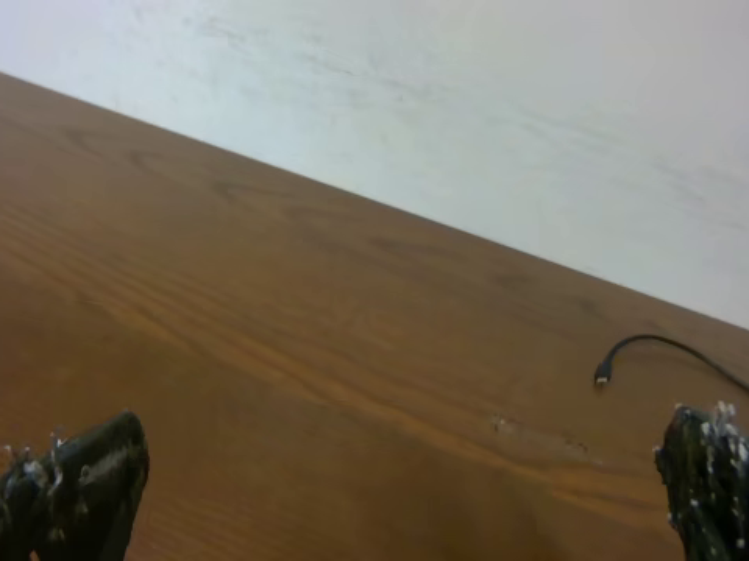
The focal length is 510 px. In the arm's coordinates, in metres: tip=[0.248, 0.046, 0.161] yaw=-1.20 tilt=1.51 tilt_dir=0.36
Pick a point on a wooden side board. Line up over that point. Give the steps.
Wooden side board: pixel (345, 352)
Spot straight below the gripper: below the picture
Gap right in the picture ≈ -0.009 m
Gap up in the picture ≈ 0.245 m
Picture right, in the arm's axes = (cos(yaw), sin(yaw)) = (cos(-1.20), sin(-1.20)) = (0.362, -0.932)
Picture up, in the arm's axes = (-sin(yaw), cos(yaw)) = (0.932, 0.362)
Move = gap right × picture right + gap up × picture up = -0.009 × (0.362, -0.932) + 0.245 × (0.932, 0.362) = (0.225, 0.097) m
Target = tip + move = (0.248, 0.046) + (0.225, 0.097) = (0.473, 0.143) m
Distance to move = √(0.225² + 0.097²) = 0.245 m
Lined up to begin with (within 0.02 m)? 0.245 ≥ 0.02, so no
